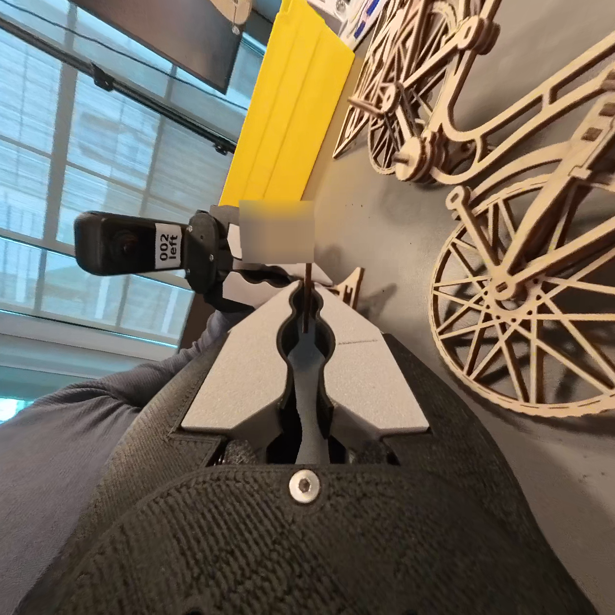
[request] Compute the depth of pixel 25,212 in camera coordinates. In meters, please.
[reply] Somewhere near 2.222m.
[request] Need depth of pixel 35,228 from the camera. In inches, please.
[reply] The camera is 89.8in from pixel 35,228.
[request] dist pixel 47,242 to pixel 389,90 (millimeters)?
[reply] Estimated: 3303mm.
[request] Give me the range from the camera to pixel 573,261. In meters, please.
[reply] It's 0.064m away.
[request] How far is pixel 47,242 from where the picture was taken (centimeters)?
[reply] 234.2cm or so.
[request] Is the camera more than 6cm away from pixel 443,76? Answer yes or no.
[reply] Yes
